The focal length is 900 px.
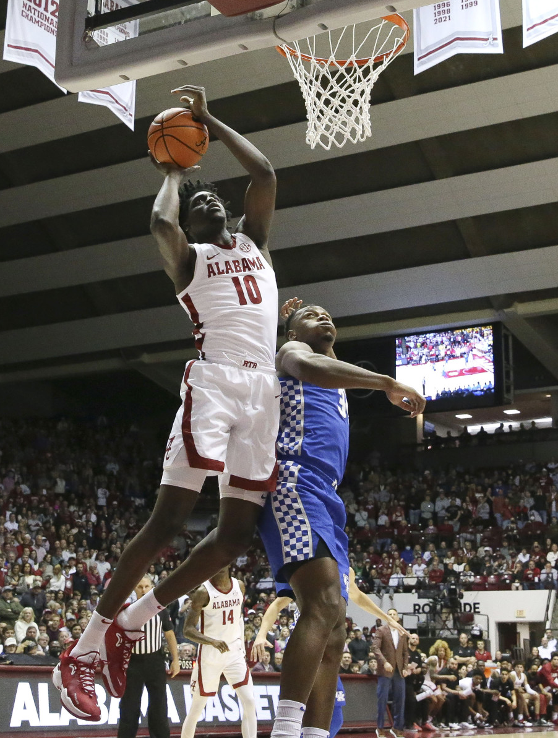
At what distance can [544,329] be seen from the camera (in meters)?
25.8

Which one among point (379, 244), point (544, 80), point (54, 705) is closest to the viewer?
point (54, 705)

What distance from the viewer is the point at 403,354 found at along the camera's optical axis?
23907 mm

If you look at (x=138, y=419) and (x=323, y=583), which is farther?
(x=138, y=419)

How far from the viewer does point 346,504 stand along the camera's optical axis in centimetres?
2583

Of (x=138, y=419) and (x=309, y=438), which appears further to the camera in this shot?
(x=138, y=419)

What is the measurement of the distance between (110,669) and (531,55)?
1750 centimetres

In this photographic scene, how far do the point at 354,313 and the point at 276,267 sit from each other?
8.30 feet

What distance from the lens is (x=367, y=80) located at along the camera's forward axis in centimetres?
901

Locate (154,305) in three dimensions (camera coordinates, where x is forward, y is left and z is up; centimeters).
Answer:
(2690, 373, 191)

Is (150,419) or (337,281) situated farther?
(150,419)

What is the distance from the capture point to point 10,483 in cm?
2259

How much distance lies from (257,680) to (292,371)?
8.16 meters

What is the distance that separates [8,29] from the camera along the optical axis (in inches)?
462

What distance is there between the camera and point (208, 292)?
4.21 m

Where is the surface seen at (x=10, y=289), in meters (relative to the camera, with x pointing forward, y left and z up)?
(26.73, 8.00, 2.37)

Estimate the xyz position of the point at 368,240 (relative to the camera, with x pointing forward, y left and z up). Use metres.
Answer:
(23.75, -2.36, 3.40)

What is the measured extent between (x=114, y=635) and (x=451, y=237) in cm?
2019

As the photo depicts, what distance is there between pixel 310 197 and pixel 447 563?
9.71m

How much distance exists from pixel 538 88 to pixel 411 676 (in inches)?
482

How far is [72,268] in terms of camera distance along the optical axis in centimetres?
2589

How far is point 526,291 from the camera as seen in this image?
23.2 metres

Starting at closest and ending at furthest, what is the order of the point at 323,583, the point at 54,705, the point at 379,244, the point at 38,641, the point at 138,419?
the point at 323,583 < the point at 54,705 < the point at 38,641 < the point at 379,244 < the point at 138,419
